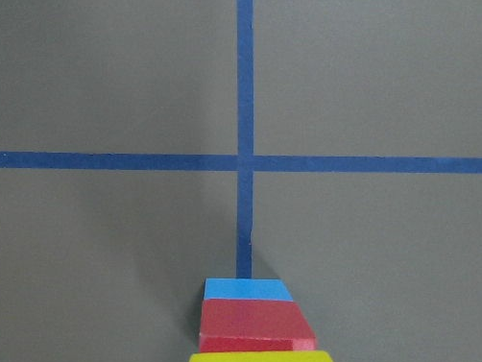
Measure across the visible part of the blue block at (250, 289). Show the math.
Actual span: about 4.8 cm
Opposite edges: (205, 288), (287, 290)
Apparent span = sqrt((287 - 205)^2 + (290 - 288)^2) = 82 px
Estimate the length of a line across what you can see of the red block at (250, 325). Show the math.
Actual span: about 5.0 cm
Opposite edges: (201, 325), (308, 325)
Apparent span = 308 - 201 = 107 px
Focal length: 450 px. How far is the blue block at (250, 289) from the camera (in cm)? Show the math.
Depth = focal length * actual span / apparent span = 450 * 4.8 / 82 = 26.3 cm
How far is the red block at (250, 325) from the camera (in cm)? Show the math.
Depth = focal length * actual span / apparent span = 450 * 5.0 / 107 = 21.0 cm
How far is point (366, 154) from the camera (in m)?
0.281
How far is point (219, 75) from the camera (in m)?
0.274
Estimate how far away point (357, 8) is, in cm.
27.4
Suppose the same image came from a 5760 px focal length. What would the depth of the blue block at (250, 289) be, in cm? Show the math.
Depth = focal length * actual span / apparent span = 5760 * 4.8 / 82 = 337.2 cm
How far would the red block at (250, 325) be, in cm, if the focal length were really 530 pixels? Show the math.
Depth = focal length * actual span / apparent span = 530 * 5.0 / 107 = 24.8 cm
